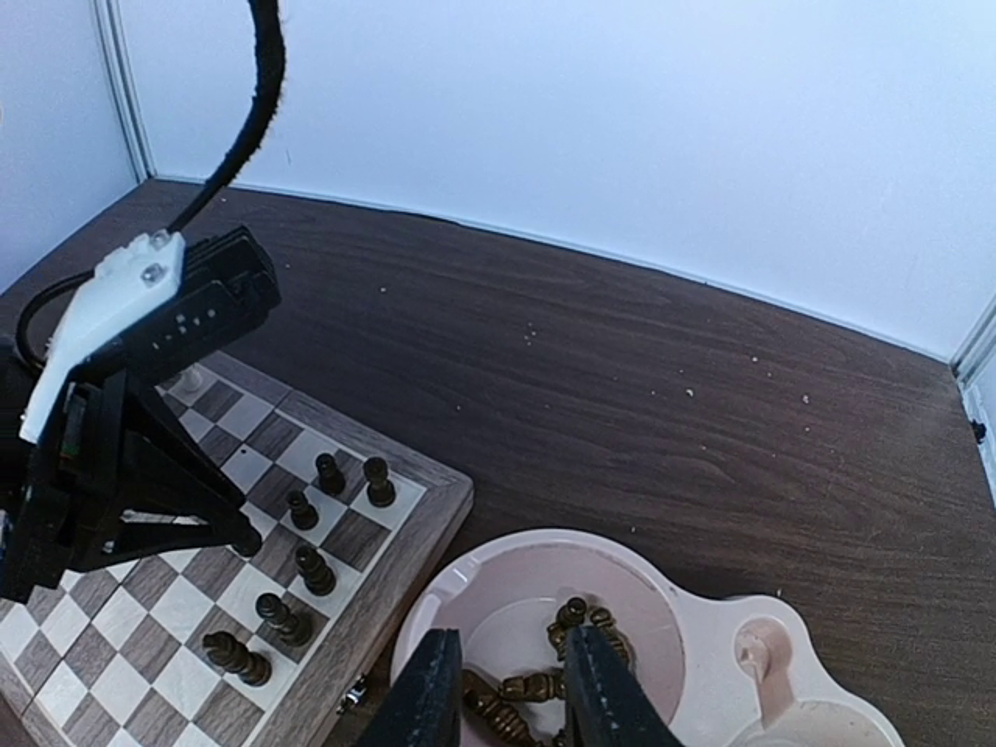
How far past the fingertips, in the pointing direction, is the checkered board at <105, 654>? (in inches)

approximately 2.3 in

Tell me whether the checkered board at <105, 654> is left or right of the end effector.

left

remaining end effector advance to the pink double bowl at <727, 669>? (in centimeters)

approximately 7.1 cm

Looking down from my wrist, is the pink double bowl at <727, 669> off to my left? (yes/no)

no

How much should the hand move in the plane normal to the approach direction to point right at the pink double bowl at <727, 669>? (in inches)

right: 4.1 in, down: 5.0 in

